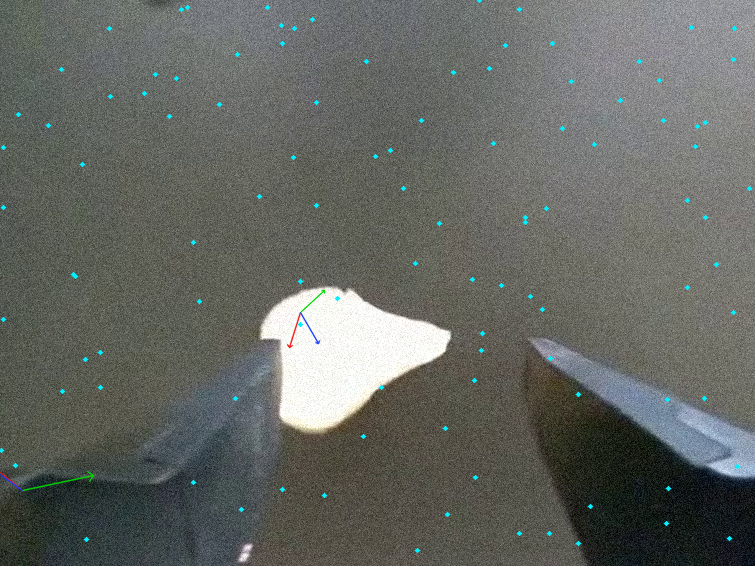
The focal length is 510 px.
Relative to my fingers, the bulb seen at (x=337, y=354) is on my left.
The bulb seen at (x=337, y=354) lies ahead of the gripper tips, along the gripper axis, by 64 mm.
